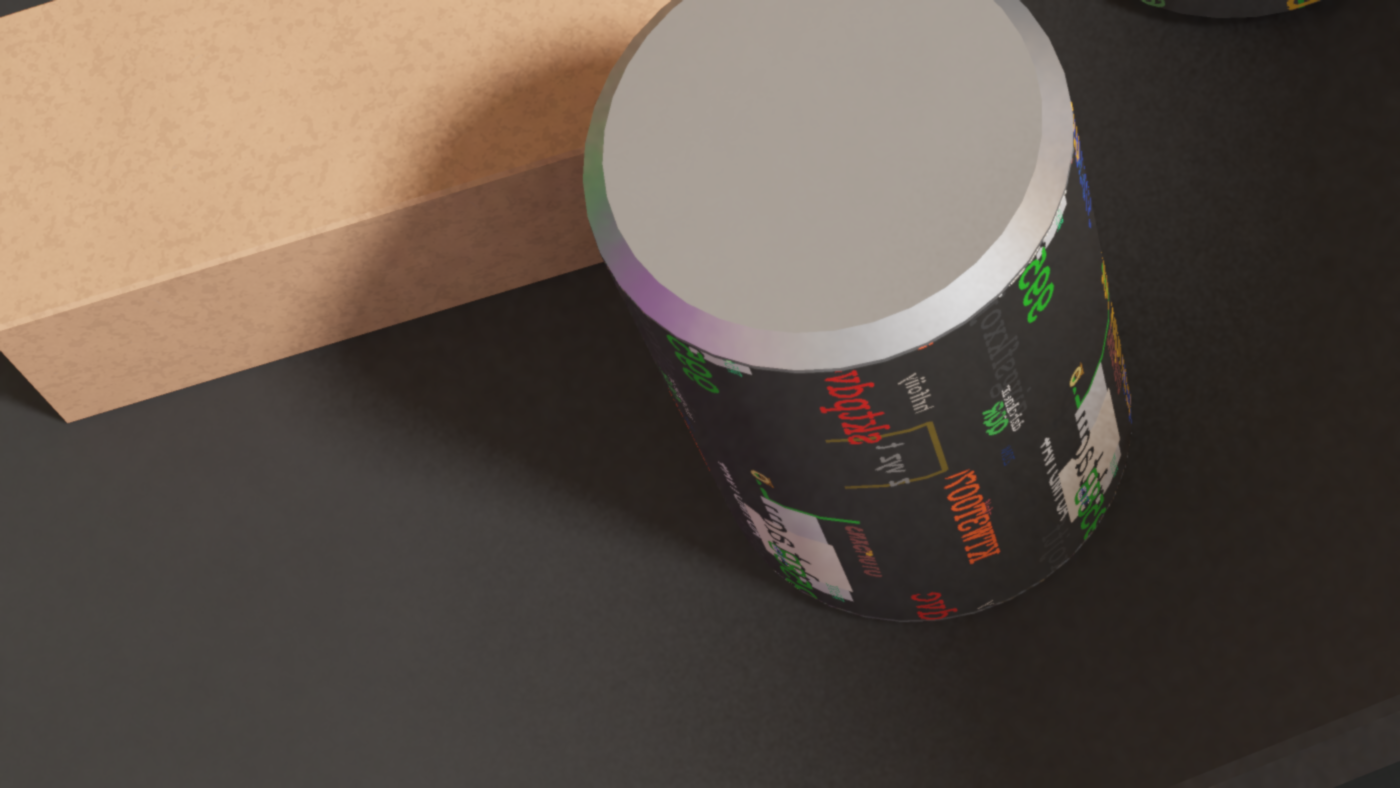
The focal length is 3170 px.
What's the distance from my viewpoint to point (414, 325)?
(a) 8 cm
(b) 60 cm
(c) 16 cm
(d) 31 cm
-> b
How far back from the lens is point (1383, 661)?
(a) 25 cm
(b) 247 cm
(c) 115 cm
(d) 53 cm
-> d
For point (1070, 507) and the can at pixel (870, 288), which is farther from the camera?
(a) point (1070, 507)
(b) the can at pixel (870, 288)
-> a
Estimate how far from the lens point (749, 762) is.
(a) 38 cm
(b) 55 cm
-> b
